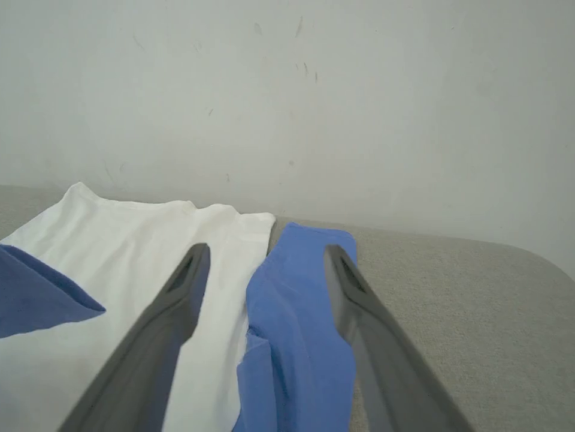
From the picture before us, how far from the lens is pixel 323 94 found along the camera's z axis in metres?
0.487

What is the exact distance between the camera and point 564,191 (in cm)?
55.3

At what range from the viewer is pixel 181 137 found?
554 millimetres

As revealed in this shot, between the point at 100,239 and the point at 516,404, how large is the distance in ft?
1.495

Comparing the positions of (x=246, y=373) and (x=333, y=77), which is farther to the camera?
(x=333, y=77)

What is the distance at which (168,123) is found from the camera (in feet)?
1.767

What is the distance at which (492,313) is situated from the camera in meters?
0.333

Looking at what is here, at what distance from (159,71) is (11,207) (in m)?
0.313

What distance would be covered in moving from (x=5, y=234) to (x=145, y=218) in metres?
0.174

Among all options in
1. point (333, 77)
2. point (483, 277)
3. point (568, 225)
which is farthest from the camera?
point (568, 225)

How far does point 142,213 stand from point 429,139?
1.583 feet

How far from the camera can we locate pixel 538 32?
415mm

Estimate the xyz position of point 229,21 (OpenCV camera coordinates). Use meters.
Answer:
(-0.087, -0.291, 0.434)

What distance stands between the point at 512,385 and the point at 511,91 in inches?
16.56

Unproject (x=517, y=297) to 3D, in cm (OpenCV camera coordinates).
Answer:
(27.5, 9.8, 36.5)

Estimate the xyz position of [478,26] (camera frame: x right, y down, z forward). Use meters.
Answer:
(0.267, -0.265, 0.416)

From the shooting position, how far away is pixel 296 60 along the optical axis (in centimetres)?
45.9

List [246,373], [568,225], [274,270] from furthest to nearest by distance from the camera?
[568,225] → [274,270] → [246,373]

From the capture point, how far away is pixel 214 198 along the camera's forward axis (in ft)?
2.075

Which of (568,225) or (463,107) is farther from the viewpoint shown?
(568,225)

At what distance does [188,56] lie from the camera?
0.466m

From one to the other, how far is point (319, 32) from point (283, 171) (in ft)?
0.787

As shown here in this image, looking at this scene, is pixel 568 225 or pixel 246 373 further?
pixel 568 225
